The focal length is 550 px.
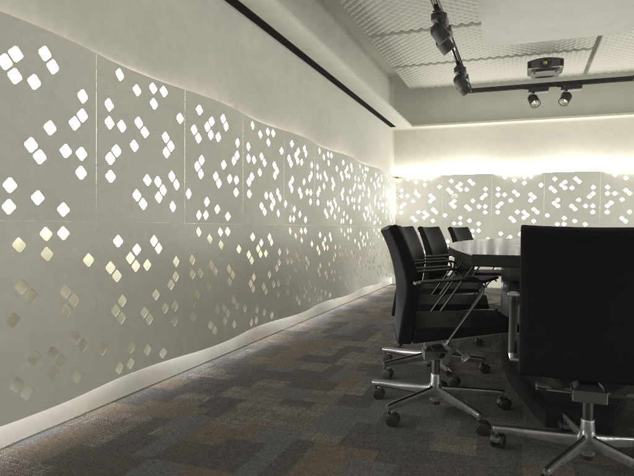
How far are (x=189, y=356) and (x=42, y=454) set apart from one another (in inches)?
43.5

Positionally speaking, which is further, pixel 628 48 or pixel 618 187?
pixel 618 187

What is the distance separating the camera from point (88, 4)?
7.11 feet

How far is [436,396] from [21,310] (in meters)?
1.57

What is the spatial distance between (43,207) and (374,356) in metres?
1.97

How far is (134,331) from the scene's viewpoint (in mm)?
2373

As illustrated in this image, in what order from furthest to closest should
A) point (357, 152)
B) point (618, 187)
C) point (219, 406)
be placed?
point (618, 187) → point (357, 152) → point (219, 406)

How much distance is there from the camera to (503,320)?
213 centimetres

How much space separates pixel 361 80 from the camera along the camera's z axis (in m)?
4.81

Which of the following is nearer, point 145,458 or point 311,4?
point 145,458

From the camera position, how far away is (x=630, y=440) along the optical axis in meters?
1.73

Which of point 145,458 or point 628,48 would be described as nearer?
point 145,458

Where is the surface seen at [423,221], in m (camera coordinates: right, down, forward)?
(1.36, -0.21, 7.01)

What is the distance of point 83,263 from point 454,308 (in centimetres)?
165

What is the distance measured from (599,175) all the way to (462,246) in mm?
4588

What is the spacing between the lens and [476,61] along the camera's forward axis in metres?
5.73

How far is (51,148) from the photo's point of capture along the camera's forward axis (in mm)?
1935

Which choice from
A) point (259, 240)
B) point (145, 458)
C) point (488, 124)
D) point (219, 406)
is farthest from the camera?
point (488, 124)

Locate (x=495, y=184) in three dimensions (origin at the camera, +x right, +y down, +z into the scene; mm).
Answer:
(2185, -655, 6717)

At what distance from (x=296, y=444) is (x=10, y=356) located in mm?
984

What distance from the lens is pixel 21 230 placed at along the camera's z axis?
1842 mm

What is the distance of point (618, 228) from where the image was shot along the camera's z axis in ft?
4.92

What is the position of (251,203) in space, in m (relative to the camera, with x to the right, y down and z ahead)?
(-0.40, -0.21, 3.34)
